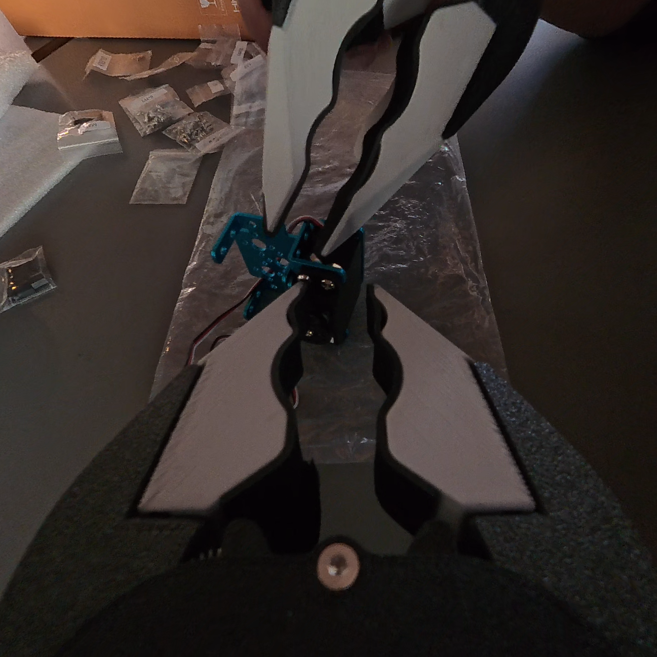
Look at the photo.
Q1. Where along the depth axis is the blue metal bracket at (264, 254), counting from the camera? Answer in a sentence.
A1. Measured from the camera, the blue metal bracket at (264, 254) is 182 mm away.

Q2. please estimate depth for point (607, 409)
Answer in a sentence.
A2. The camera sees point (607, 409) at a depth of 171 mm.

Q3. Which one is less deep in the scene, the black servo at (332, 302) or point (629, 306)? Answer in a sentence.
A3. When the black servo at (332, 302) and point (629, 306) are compared by distance to the camera, the closer is the black servo at (332, 302).

Q4. distance camera point (145, 458)
Answer in a sentence.
A4. By my estimate, point (145, 458) is 72 mm from the camera.

